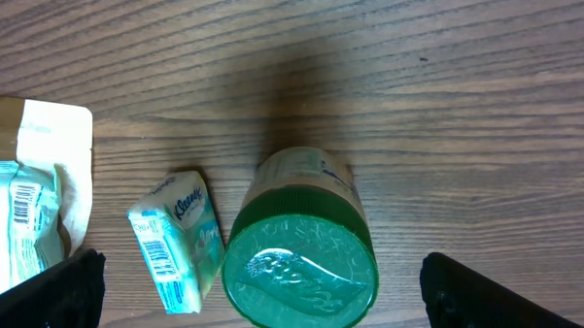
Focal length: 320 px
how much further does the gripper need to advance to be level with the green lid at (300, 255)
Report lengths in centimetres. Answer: Around 2.4 centimetres forward.
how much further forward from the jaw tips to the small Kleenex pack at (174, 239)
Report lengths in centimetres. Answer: Something like 6.2 centimetres.
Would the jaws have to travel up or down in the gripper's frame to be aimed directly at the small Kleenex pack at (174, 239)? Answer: The gripper should go down.
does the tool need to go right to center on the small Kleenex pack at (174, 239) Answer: No
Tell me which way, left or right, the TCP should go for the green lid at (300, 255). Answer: For the green lid at (300, 255), it's right.
